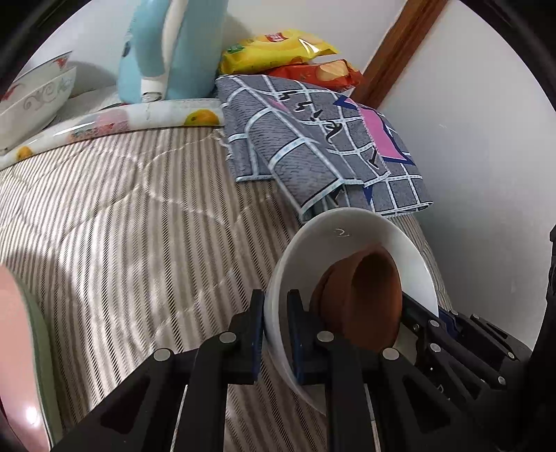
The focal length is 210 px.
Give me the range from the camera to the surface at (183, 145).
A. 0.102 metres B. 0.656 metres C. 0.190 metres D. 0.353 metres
C
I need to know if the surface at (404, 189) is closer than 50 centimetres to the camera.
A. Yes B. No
A
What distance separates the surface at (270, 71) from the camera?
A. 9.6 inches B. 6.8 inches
A
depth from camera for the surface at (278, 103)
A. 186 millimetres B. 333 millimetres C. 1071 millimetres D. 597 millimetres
A
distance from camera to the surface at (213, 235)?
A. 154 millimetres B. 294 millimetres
A
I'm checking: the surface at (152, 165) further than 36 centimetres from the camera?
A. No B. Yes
A
